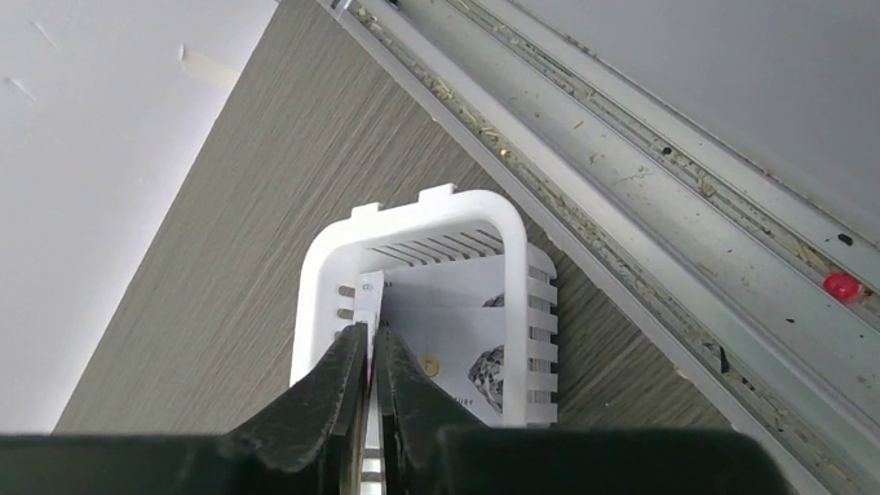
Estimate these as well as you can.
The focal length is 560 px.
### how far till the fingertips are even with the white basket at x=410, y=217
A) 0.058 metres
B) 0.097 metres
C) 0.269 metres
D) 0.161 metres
A) 0.058 metres

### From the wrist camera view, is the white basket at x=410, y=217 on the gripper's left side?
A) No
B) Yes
A) No

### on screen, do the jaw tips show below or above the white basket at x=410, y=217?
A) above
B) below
B) below

